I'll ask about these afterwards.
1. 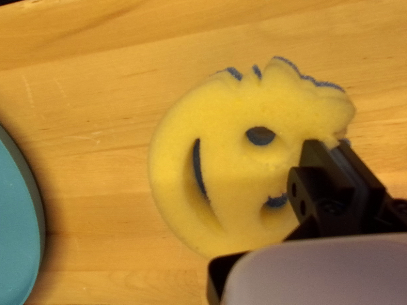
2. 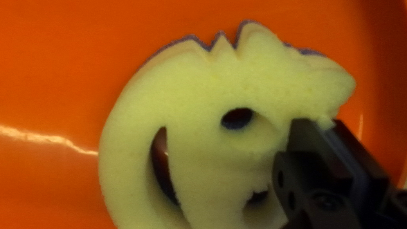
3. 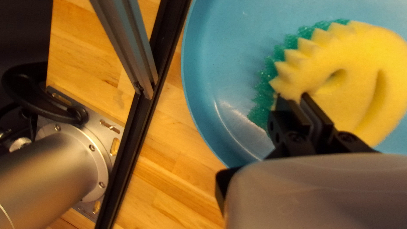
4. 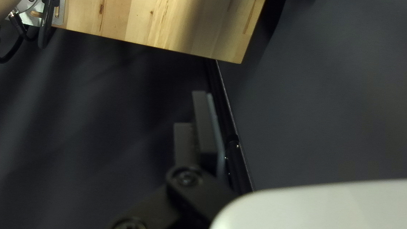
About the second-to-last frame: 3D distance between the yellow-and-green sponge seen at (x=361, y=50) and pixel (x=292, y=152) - 10 centimetres
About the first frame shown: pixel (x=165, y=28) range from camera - 23 centimetres
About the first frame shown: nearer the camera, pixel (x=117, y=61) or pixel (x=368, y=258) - pixel (x=368, y=258)
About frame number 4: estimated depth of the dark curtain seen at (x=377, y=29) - 46 centimetres
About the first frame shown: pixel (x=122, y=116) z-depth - 25 centimetres
